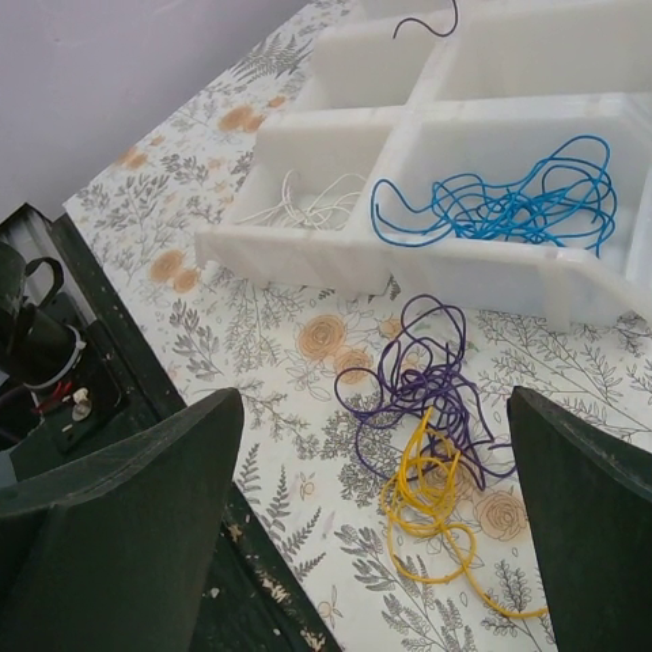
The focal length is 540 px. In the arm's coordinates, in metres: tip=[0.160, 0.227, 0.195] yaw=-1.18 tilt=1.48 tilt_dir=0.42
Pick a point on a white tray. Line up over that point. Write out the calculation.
White tray: at (416, 109)
Going straight down, the gripper lands at: (495, 544)
Gap right in the picture ~ -0.007 m
Gap up in the picture ~ 0.282 m
Picture right, in the arm's axes = (cos(yaw), sin(yaw)) = (cos(-1.18), sin(-1.18)) = (0.381, -0.925)
Picture up, in the arm's axes = (-sin(yaw), cos(yaw)) = (0.925, 0.381)
Move = gap right * picture right + gap up * picture up = -0.007 * (0.381, -0.925) + 0.282 * (0.925, 0.381) = (0.258, 0.114) m
Goal = tip + move = (0.160, 0.227) + (0.258, 0.114) = (0.418, 0.341) m
Length of the move = sqrt(0.258**2 + 0.114**2) = 0.282 m
Lined up before the move (within 0.02 m)? 0.282 >= 0.02, so no
